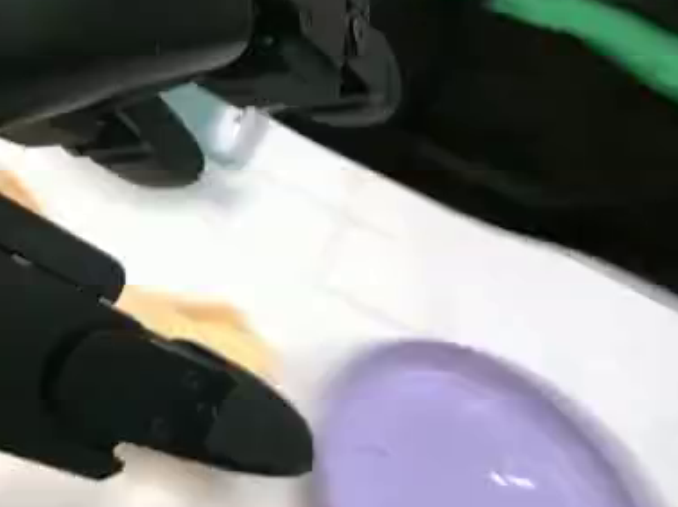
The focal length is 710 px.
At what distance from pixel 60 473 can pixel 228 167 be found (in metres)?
0.283

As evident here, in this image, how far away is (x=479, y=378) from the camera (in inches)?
16.82

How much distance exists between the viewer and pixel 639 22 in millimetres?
946

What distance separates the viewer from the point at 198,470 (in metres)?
0.320

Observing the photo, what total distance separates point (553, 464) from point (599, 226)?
569 mm

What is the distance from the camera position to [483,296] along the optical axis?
0.526 metres

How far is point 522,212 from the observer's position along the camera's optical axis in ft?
3.107

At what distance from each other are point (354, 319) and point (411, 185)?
565 mm

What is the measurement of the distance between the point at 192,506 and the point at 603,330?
1.193 feet

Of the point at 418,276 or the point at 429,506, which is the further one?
the point at 418,276

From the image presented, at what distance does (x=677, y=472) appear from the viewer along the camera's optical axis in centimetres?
46.0

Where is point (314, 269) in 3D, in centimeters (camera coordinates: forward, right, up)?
(47.2, -1.7, -1.1)

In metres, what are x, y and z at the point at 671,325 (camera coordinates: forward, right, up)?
(0.603, 0.268, -0.058)

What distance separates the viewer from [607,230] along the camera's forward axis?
0.915 meters

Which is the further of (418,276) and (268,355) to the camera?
(418,276)

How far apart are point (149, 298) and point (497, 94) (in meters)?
0.634

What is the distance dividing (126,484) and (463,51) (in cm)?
72.5

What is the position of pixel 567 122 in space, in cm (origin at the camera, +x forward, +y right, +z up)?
(88.0, 27.3, 16.0)

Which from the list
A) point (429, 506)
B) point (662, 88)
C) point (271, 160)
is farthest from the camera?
point (662, 88)

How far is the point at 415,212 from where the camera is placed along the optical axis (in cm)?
58.3

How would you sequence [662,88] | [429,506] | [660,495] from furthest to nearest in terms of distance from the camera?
[662,88]
[660,495]
[429,506]

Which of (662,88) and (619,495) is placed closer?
(619,495)

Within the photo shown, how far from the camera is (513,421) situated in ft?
1.386
